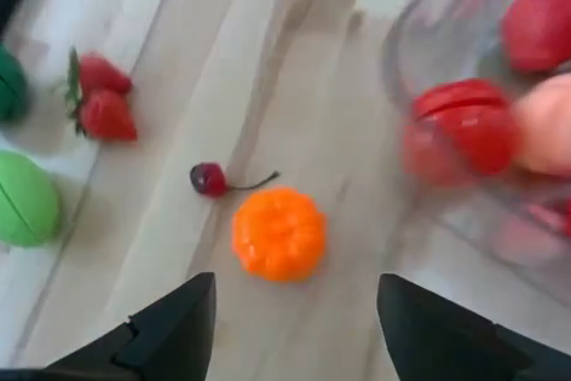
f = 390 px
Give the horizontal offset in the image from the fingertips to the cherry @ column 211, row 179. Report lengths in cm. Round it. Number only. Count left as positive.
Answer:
4
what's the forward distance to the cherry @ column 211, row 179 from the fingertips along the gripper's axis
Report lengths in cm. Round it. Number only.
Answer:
13
